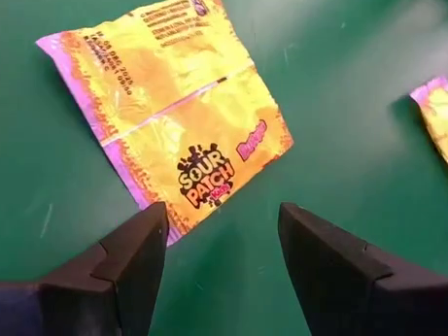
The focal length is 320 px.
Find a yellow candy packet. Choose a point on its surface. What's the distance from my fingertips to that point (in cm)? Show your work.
Where the fingertips would meet: at (226, 219), depth ≈ 11.0 cm
Yellow candy packet: at (177, 114), depth ≈ 11.8 cm
Forward = object depth - fingertip depth = 11.8 - 11.0 = 0.8 cm
Right of the fingertips ≈ -1.8 cm
Down from the fingertips ≈ -3.8 cm
Distance = √(forward² + right² + down²) = √(0.8² + (-1.8)² + (-3.8)²) = 4.3 cm
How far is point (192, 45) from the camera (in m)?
0.13
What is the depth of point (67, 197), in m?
0.10
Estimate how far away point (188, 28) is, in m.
0.13
